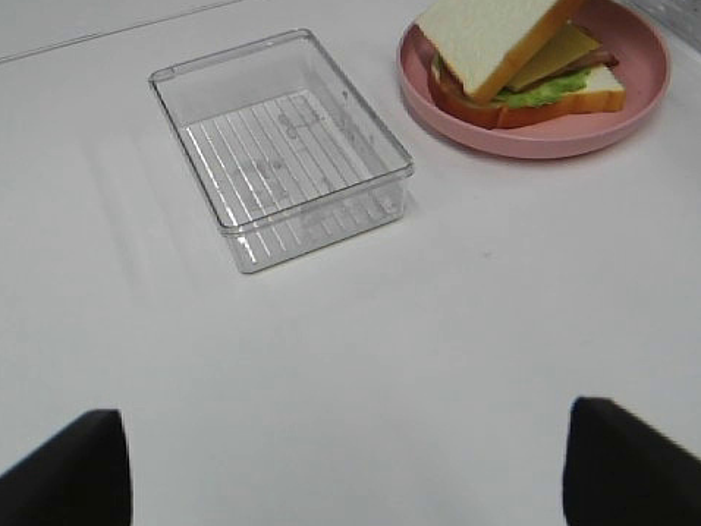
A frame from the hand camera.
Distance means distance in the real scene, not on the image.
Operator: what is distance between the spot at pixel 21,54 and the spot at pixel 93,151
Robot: 16.9cm
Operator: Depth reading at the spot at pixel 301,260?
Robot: 48.1cm
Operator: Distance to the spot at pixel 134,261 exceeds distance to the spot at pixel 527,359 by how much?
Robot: 6.4cm
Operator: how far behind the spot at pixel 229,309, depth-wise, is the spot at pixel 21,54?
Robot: 20.2cm
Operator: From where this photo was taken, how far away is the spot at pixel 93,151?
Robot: 56.5cm
